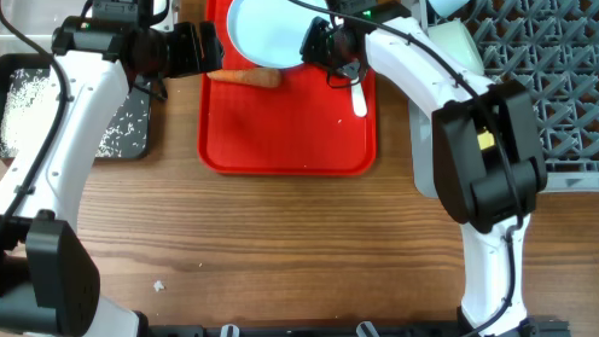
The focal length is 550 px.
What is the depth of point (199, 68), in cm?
71.3
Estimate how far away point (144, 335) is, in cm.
69.9
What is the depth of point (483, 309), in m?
0.649
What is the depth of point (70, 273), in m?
0.432
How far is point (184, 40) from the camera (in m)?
0.711
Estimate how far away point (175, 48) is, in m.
0.704
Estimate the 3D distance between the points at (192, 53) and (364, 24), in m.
0.220
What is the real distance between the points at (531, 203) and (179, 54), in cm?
45.1
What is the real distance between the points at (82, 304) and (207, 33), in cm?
39.4
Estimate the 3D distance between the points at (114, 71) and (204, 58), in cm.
21.7
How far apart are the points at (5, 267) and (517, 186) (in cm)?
47.2
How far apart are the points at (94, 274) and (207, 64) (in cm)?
33.4
